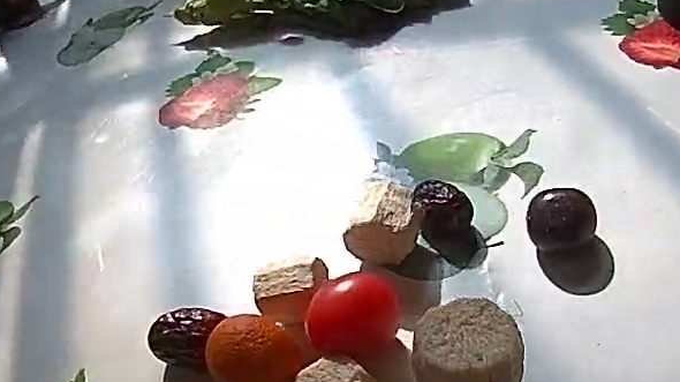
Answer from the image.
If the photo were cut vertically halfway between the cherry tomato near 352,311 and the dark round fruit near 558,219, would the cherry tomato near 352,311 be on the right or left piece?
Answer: left
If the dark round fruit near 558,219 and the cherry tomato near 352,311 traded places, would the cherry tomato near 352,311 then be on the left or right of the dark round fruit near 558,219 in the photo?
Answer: right
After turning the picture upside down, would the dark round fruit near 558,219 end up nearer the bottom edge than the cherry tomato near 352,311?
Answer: yes
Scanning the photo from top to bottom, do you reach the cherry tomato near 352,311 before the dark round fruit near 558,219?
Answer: no
